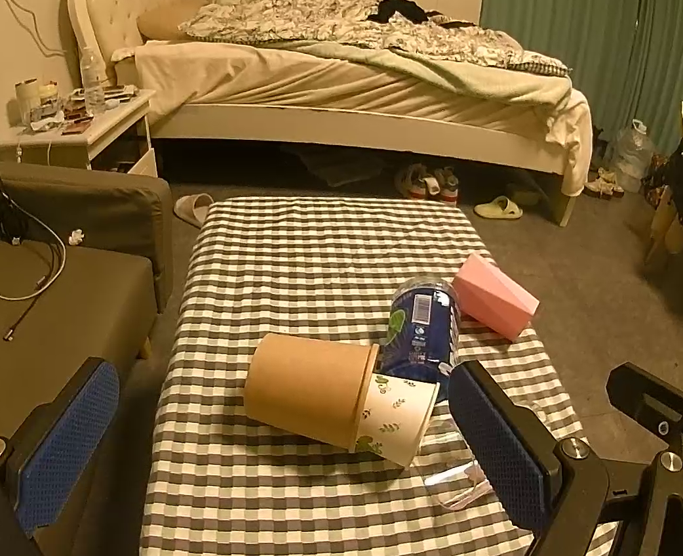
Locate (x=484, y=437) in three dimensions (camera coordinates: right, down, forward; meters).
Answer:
(0.038, 0.041, 0.094)

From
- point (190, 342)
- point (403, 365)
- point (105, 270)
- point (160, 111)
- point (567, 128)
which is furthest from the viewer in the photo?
point (567, 128)

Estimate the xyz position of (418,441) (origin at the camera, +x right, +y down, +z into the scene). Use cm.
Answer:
(5.7, 11.6, 26.9)

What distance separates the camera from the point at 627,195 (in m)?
2.164

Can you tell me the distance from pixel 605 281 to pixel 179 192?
5.963ft

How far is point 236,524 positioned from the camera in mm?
252

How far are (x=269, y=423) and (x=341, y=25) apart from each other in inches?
59.50

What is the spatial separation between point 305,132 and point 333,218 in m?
0.955

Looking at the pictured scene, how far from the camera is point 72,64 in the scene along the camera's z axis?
3.743 ft

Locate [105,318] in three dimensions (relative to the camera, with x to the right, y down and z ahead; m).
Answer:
(-0.419, 0.079, 0.634)

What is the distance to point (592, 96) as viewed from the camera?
2683mm

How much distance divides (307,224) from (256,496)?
1.220 feet

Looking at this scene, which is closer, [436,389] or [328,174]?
[436,389]

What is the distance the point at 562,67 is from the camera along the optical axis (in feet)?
4.195

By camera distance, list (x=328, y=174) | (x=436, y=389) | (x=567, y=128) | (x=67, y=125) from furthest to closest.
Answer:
1. (x=328, y=174)
2. (x=567, y=128)
3. (x=67, y=125)
4. (x=436, y=389)

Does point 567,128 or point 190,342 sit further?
point 567,128

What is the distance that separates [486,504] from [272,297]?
0.994 ft

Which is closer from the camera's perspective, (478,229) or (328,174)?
(478,229)

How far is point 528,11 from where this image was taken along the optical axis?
233.6 cm

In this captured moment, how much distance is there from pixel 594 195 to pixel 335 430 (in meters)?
2.414

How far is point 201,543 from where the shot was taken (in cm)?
23.4

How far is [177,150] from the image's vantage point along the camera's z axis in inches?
67.16

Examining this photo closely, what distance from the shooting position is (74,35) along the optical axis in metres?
1.089
